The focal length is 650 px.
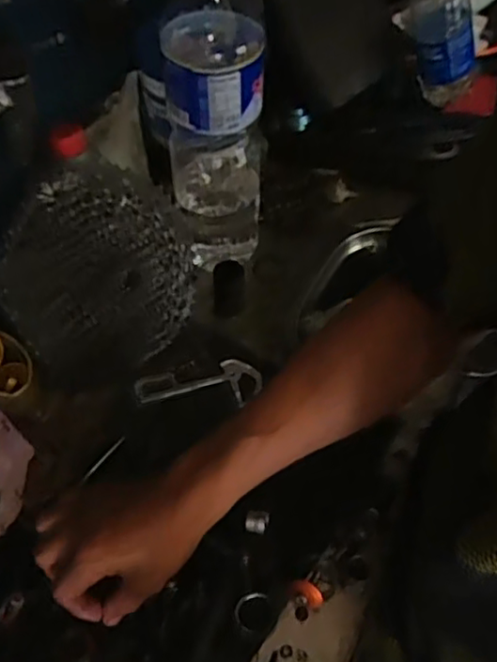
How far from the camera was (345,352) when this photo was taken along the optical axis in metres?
0.44

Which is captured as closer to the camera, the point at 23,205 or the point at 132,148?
the point at 23,205

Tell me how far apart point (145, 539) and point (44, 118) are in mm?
380

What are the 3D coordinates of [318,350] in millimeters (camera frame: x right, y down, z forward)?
(48, 16, 456)

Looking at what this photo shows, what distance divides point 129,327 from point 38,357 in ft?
0.30

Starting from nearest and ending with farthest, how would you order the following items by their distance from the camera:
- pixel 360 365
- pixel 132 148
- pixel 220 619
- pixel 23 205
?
pixel 360 365 < pixel 220 619 < pixel 23 205 < pixel 132 148

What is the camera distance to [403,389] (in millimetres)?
472

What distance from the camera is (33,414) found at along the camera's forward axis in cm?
61.5

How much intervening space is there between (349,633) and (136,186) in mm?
442

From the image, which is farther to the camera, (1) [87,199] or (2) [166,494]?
(1) [87,199]

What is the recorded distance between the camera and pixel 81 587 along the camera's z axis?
1.475ft

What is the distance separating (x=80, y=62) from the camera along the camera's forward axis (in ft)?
1.91

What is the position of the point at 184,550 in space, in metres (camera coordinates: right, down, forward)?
(-0.048, 0.164, 0.462)

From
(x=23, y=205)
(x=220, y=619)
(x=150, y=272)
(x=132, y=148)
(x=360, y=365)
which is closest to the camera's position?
(x=360, y=365)

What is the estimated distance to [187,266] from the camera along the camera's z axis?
68.2 cm

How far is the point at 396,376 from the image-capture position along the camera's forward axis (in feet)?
1.51

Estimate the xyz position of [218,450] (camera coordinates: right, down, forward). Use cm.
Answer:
(-2.2, 8.9, 46.6)

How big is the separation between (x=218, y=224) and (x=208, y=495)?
351mm

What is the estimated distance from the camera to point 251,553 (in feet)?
1.74

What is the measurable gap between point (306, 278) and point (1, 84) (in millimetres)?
357

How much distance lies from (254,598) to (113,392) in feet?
0.81

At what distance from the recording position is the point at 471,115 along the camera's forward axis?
81.4 cm

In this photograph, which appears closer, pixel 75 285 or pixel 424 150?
pixel 75 285
